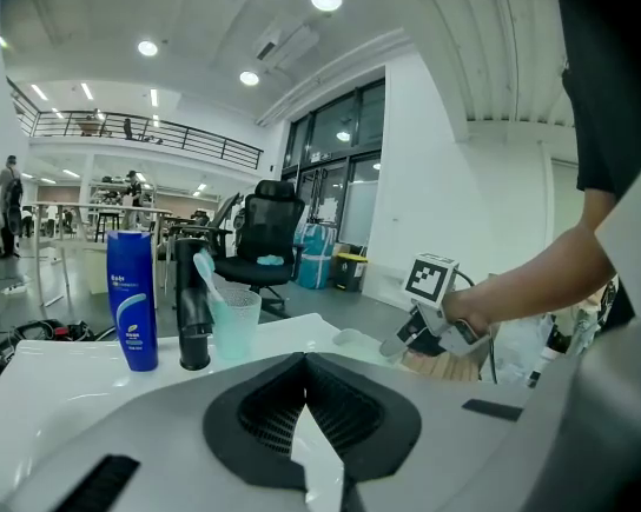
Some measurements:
<question>How far off is the surface at (458,240) from whoever took this picture in m? Reply in plain English.</question>
<answer>Looks like 1.93 m.</answer>
<question>I wonder if the surface at (200,190) is further away from the camera than the surface at (325,161). (yes/no)</question>
<answer>yes</answer>
<question>What's the depth to the surface at (255,135) in m? Reply in plain English.</question>
<answer>That's 5.15 m.</answer>
<question>Depth to the surface at (179,177), please. (in m) Reply in plain English.</question>
<answer>Looks like 4.21 m.</answer>
